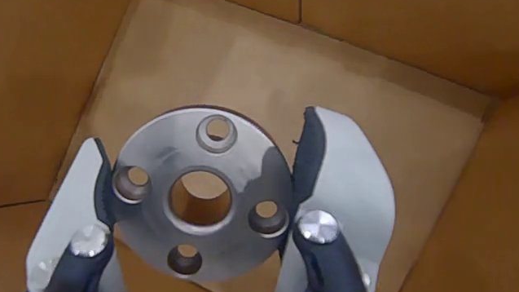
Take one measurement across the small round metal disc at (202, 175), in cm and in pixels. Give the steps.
Real size ≈ 5.4 cm
Edges: (202, 107), (202, 280)
Apparent size = 280 − 107 = 173 px
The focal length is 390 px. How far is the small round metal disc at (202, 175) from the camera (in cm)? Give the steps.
Distance = focal length × real size / apparent size = 390 × 5.4 / 173 = 12.2 cm
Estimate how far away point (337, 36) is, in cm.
29.0
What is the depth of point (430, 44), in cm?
22.4
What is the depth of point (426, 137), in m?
0.27
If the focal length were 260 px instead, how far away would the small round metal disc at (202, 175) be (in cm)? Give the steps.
Distance = focal length × real size / apparent size = 260 × 5.4 / 173 = 8.1 cm
